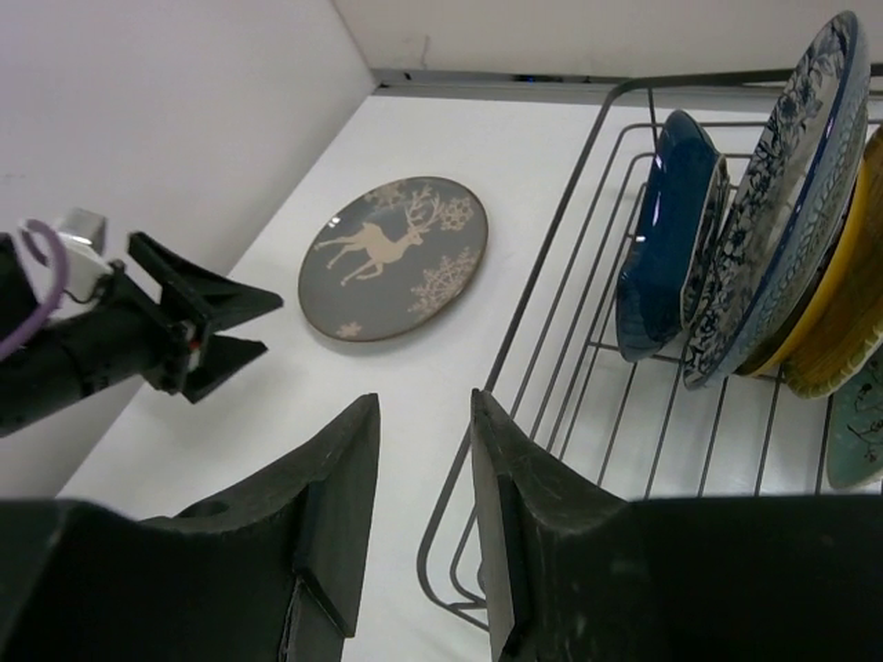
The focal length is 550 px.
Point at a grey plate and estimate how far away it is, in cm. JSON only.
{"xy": [400, 251], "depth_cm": 57.3}
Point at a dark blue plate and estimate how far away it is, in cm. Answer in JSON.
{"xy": [664, 272], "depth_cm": 30.9}
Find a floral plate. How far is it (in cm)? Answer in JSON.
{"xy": [777, 262], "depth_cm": 23.5}
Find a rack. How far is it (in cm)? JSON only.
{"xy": [621, 421], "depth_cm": 40.1}
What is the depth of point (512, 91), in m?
0.66
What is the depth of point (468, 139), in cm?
64.1
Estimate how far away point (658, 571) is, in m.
0.03
